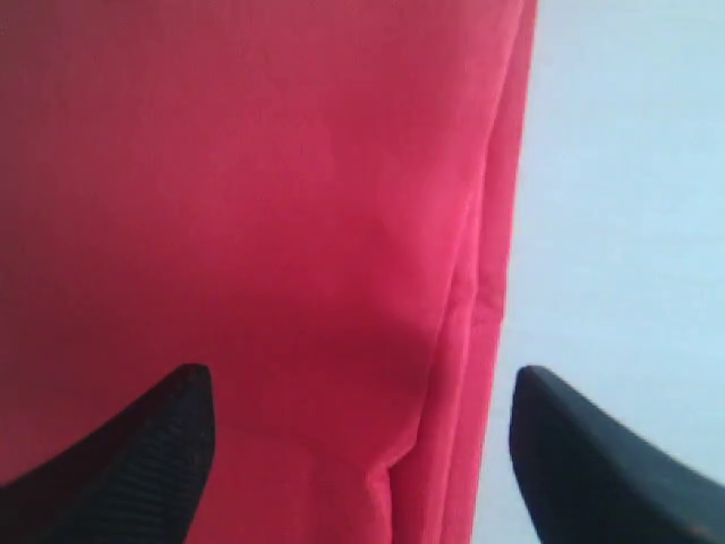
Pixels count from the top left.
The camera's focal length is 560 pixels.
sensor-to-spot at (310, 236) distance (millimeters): 145
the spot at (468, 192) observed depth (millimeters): 140
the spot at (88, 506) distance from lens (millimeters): 68
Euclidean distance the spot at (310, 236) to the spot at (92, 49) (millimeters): 71
